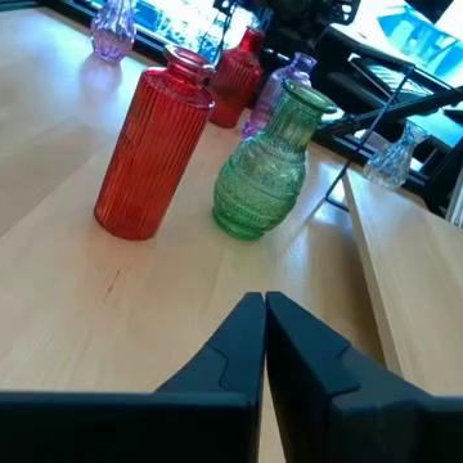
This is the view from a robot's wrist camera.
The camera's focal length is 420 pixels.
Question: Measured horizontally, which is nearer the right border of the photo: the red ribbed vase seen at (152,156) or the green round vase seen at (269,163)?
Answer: the green round vase

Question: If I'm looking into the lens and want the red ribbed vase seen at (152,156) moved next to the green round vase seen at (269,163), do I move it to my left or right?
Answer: left

